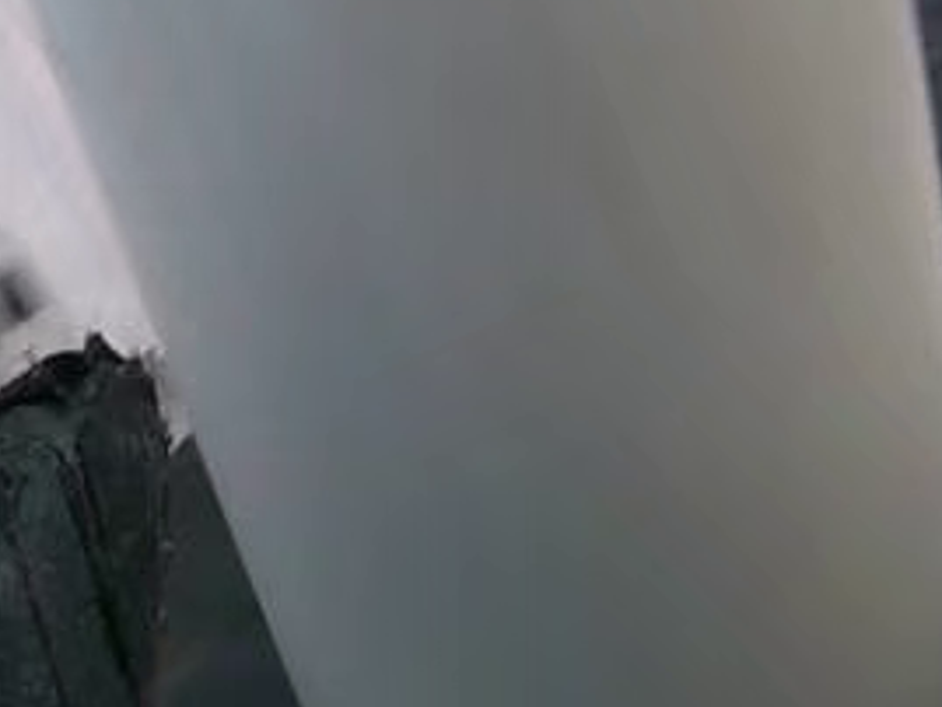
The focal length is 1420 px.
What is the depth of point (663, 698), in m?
0.062
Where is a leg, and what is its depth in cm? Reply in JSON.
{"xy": [432, 71], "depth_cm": 5.4}
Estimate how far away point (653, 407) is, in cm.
5.8
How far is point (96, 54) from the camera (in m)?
0.062
